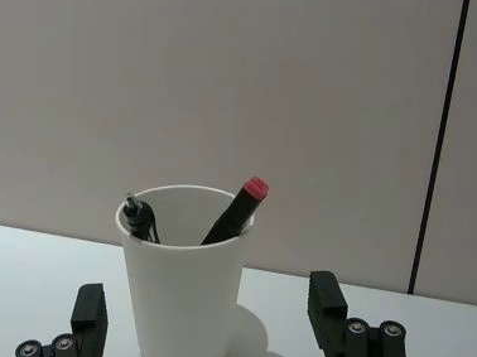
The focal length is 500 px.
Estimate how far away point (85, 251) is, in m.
0.467
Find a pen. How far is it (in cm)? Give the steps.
Location: (232, 220)
Opposite edges: (217, 241), (263, 180)
Apparent size = √((263 - 217)² + (241 - 180)²) = 76 px
Physical size ≈ 4.3 cm
Depth = focal length × physical size / apparent size = 500 × 4.3 / 76 = 28.3 cm
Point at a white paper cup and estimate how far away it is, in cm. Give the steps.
Location: (186, 283)
Opposite edges: (130, 283), (239, 283)
Apparent size = 239 - 130 = 109 px
Physical size ≈ 6.5 cm
Depth = focal length × physical size / apparent size = 500 × 6.5 / 109 = 29.8 cm
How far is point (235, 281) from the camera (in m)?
0.300
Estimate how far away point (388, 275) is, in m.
0.414
